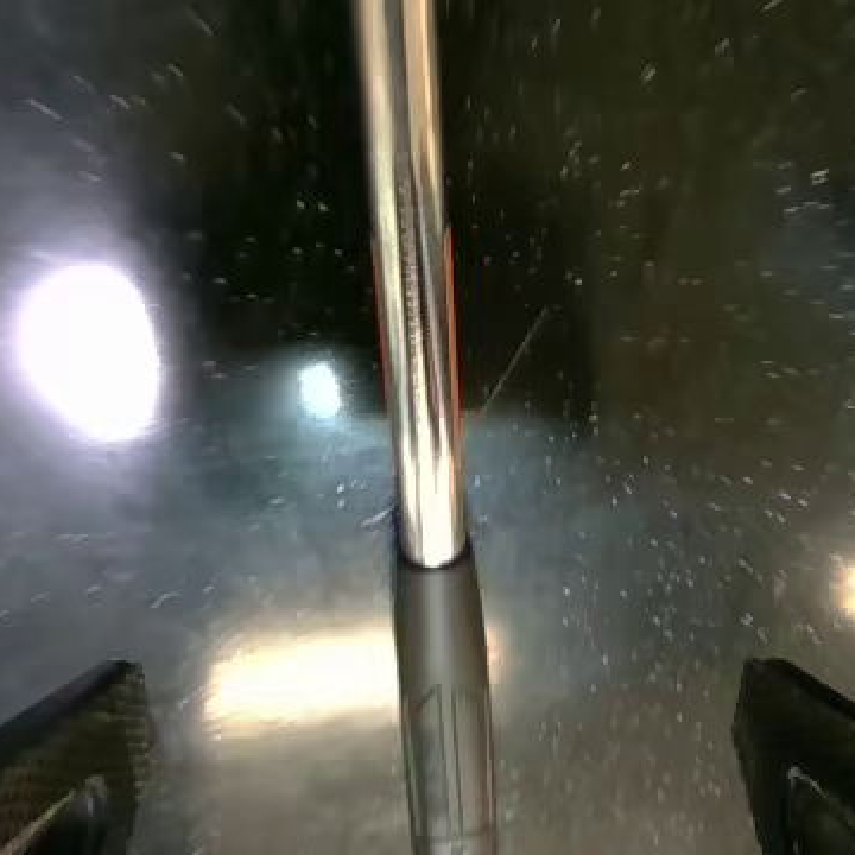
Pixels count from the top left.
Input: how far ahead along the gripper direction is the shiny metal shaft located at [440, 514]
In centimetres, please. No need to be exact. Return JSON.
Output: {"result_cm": 2}
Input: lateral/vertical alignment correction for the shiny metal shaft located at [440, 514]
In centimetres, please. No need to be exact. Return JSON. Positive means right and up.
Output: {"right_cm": 0, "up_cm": 1}
